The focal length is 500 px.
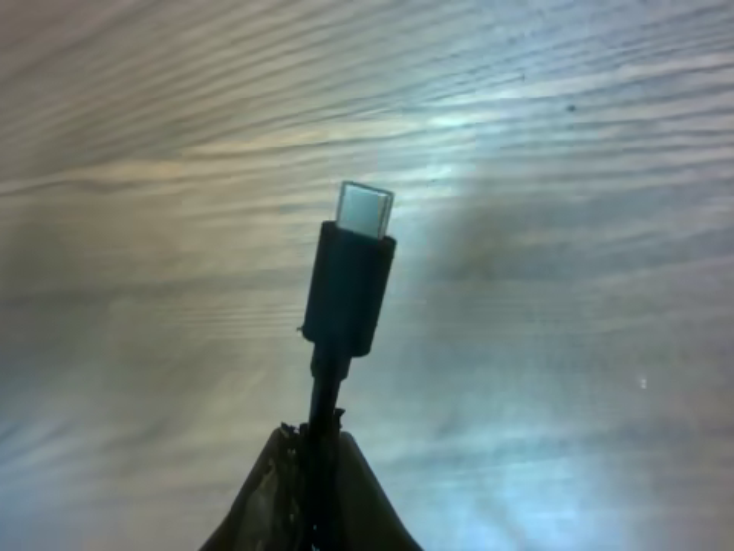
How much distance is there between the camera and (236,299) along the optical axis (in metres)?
0.28

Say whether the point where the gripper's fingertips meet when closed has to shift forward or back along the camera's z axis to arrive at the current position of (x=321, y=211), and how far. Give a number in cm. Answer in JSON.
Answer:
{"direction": "forward", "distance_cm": 16.5}

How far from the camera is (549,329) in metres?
0.25

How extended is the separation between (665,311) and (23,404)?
39.4cm

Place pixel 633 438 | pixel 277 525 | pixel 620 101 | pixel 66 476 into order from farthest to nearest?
pixel 66 476, pixel 633 438, pixel 620 101, pixel 277 525

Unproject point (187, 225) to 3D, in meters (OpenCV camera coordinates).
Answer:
(-0.104, -0.029, 0.277)

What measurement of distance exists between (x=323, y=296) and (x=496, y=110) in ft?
0.60

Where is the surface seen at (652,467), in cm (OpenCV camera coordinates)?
(13.6, 9.2, 24.9)

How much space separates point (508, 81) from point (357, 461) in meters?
0.20

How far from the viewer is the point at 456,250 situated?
25.0 cm

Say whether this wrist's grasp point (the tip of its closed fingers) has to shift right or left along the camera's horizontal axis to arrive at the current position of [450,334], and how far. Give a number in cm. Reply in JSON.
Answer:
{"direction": "right", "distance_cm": 5.0}

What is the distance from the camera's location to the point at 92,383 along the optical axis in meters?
0.31

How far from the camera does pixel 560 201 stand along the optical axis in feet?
0.78

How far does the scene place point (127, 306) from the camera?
0.29m

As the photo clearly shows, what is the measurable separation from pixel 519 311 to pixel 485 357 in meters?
0.03

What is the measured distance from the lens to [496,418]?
0.26m

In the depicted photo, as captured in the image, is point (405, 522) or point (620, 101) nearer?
point (620, 101)

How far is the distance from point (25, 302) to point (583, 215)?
0.34m

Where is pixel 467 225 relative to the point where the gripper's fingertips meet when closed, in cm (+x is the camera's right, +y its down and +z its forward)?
(5.7, -5.9, 15.2)

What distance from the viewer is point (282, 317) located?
0.28 m

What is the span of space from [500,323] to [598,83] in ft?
0.38

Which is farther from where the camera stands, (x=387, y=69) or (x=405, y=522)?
(x=405, y=522)

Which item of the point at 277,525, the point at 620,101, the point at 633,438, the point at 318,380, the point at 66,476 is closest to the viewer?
the point at 277,525

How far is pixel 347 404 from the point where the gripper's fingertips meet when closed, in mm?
185

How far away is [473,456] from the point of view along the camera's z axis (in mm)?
266

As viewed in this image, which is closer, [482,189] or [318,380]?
[318,380]

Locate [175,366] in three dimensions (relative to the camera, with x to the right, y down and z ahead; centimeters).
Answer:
(-11.8, 5.6, 29.5)
